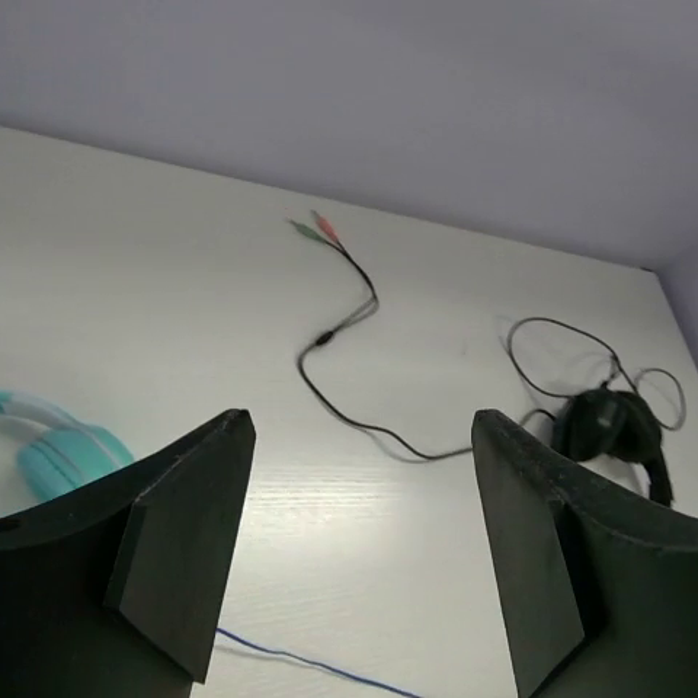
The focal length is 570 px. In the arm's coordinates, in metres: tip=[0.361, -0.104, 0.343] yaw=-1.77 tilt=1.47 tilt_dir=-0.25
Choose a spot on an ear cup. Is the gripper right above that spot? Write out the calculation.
Ear cup: at (66, 458)
Where the gripper would land: (164, 607)
Gap right in the image ≈ -0.084 m
Gap up in the image ≈ 0.070 m
Image right, in the arm's axes = (cos(yaw), sin(yaw)) = (cos(-1.77), sin(-1.77)) = (-0.198, -0.980)
Image up, in the arm's axes = (-sin(yaw), cos(yaw)) = (0.980, -0.198)
Move = gap right × image right + gap up × image up = -0.084 × (-0.198, -0.980) + 0.070 × (0.980, -0.198) = (0.085, 0.068) m
Target = tip + move = (0.361, -0.104) + (0.085, 0.068) = (0.446, -0.036) m
Distance to move = √(0.085² + 0.068²) = 0.109 m
Lined up (within 0.02 m)? 0.109 ≥ 0.02, so no
